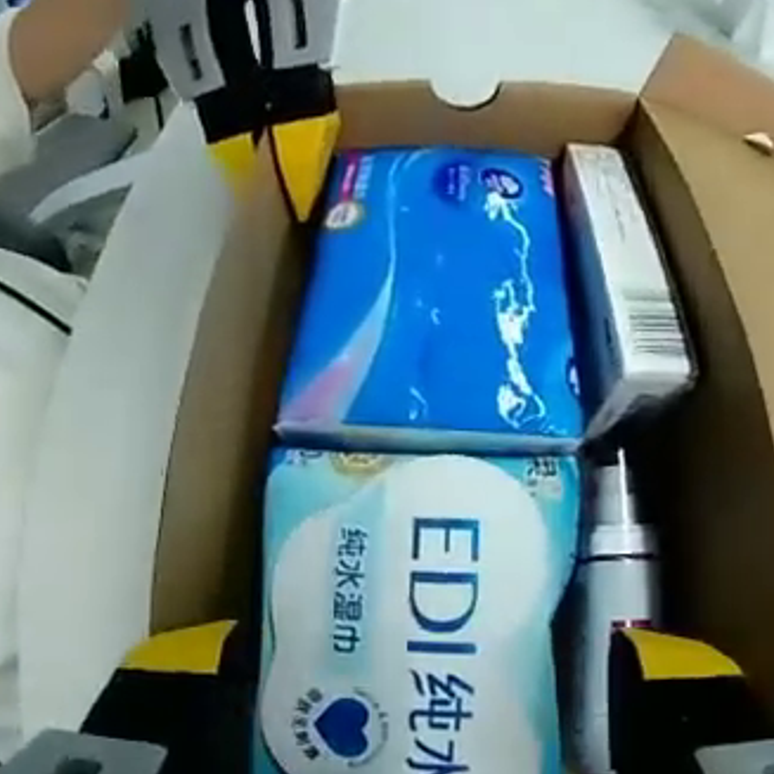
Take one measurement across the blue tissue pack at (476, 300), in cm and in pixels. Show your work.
True span ≈ 9.3 cm
Endpoints: (305, 295), (570, 303)
Span in the image = sqrt((570 - 305)^2 + (303 - 295)^2) = 265 px
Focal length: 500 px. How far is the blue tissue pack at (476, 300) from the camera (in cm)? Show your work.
Depth = focal length * true span / span in the image = 500 * 9.3 / 265 = 17.5 cm
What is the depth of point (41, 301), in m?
0.24
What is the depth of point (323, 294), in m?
0.17
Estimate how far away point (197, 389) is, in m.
0.13
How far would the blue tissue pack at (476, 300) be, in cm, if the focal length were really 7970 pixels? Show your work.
Depth = focal length * true span / span in the image = 7970 * 9.3 / 265 = 279.7 cm
